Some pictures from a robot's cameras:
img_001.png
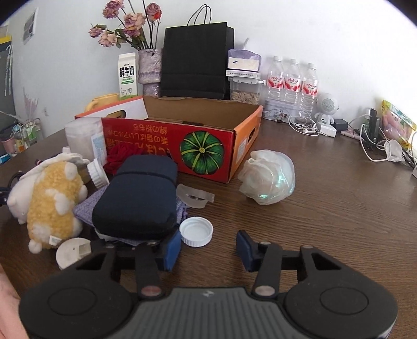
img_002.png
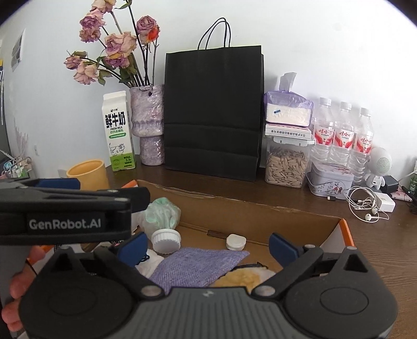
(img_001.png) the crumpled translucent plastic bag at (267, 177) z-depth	19 cm
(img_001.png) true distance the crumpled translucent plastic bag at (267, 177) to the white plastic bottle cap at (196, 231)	9 cm
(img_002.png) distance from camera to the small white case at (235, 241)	27 cm
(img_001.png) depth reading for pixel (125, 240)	14 cm
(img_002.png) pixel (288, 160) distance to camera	42 cm
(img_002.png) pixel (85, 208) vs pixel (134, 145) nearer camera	Pixel (85, 208)
